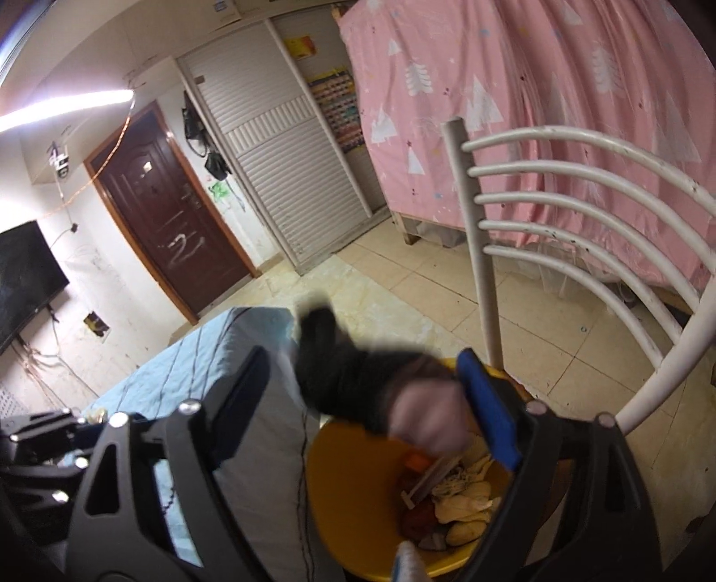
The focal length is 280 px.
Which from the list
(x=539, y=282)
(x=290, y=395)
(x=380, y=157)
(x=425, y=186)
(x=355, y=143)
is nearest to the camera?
(x=290, y=395)

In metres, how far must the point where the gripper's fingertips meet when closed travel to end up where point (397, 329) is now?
1.159

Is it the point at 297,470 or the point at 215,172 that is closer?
the point at 297,470

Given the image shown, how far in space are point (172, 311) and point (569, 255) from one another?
304.1 centimetres

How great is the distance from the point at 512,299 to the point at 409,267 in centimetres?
66.7

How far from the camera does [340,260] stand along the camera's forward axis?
2.061 m

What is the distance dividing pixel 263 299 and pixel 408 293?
1.243 meters

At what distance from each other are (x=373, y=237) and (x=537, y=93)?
1621mm

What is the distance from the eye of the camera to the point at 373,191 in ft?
7.291

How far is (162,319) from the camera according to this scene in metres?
2.217

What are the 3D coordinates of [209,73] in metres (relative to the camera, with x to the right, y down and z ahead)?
(-1.073, -1.468, 1.283)

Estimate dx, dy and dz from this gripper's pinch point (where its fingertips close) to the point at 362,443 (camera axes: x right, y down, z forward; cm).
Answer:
(-0.2, 16.4, 17.3)

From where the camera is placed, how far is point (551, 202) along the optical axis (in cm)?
22.2

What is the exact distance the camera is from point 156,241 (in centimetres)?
202.7

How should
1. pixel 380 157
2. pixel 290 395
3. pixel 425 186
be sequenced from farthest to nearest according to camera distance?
pixel 380 157 → pixel 425 186 → pixel 290 395

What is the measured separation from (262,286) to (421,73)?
6.706ft

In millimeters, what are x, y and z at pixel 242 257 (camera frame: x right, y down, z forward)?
(-1144, -242, 2443)

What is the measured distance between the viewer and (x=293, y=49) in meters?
1.498

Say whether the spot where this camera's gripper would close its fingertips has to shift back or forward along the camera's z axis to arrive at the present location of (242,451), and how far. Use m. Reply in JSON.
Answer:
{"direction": "forward", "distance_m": 0.060}

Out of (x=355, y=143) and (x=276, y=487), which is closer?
(x=276, y=487)

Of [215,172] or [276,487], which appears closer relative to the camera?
[276,487]

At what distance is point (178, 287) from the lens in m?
2.256

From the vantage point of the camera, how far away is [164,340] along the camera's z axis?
7.038 ft

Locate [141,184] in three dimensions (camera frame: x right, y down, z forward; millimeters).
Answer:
(-2023, -898, 1789)

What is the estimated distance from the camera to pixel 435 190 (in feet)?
4.081

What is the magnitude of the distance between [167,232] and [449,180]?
238.8 centimetres

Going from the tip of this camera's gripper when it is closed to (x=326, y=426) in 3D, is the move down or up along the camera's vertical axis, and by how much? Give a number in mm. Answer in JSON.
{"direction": "down", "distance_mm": 121}
